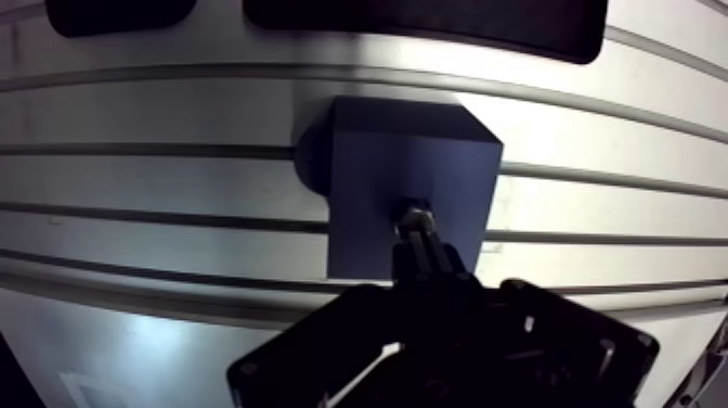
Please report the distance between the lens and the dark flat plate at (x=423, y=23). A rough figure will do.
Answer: 0.21 m.
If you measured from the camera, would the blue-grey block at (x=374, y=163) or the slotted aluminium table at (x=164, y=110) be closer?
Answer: That would be the blue-grey block.
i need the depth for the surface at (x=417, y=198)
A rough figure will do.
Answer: Approximately 0.18 m.
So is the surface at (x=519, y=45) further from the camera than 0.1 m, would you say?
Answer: Yes
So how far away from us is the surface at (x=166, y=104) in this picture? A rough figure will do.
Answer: Somewhere near 0.23 m.
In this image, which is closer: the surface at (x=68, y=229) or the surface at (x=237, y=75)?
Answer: The surface at (x=237, y=75), it seems.
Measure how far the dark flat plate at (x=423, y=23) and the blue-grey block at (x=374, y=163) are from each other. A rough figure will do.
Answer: Roughly 0.09 m in a straight line.
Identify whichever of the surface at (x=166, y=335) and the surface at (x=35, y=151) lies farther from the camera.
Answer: The surface at (x=166, y=335) is the farther one.
